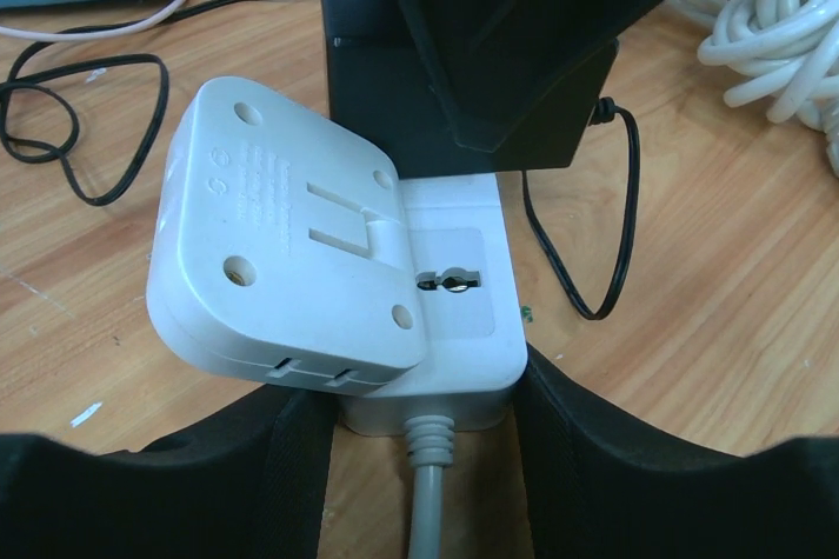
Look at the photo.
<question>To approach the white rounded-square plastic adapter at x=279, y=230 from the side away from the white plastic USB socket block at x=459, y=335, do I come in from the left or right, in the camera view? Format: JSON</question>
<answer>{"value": "left"}</answer>
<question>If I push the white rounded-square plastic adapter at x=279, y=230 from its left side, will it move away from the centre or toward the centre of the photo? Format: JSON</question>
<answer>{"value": "toward the centre"}</answer>
